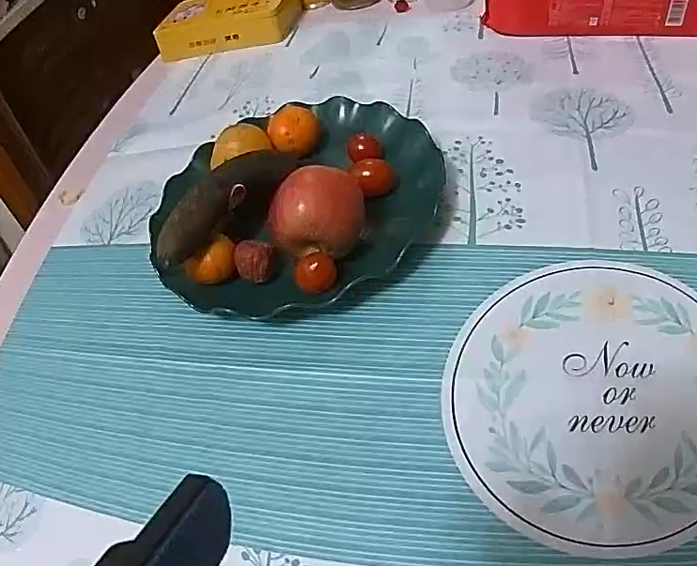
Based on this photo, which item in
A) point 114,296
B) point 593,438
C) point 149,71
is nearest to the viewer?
point 593,438

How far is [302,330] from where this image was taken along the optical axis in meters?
0.394

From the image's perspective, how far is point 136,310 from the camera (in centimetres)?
44.2

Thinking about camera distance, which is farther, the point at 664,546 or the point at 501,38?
the point at 501,38

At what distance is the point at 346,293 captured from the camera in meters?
0.406

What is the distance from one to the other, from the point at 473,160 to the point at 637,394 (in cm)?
24.2

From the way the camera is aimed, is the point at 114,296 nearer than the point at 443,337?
No

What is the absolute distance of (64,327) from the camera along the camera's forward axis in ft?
1.480

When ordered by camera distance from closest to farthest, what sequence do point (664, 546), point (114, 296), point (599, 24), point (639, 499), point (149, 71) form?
1. point (664, 546)
2. point (639, 499)
3. point (114, 296)
4. point (599, 24)
5. point (149, 71)

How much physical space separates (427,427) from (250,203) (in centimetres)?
22.0

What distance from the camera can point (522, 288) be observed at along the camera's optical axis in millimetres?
378

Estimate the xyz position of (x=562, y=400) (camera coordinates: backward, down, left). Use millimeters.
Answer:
(-321, 70, -126)

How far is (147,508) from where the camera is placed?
33.5 centimetres

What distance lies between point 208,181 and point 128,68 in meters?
1.566

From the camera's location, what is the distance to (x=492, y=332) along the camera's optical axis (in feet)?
1.186

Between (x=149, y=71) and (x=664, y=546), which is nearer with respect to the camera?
(x=664, y=546)

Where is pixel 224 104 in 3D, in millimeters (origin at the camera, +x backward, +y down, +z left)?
(-609, -195, 143)

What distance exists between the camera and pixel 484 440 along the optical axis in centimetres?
31.7

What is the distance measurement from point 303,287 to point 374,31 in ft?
1.348

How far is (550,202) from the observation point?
42.3 cm

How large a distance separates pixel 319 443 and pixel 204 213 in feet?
0.585

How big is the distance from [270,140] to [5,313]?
301mm

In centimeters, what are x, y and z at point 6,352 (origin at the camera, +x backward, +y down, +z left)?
(-45.2, 5.5, 31.2)
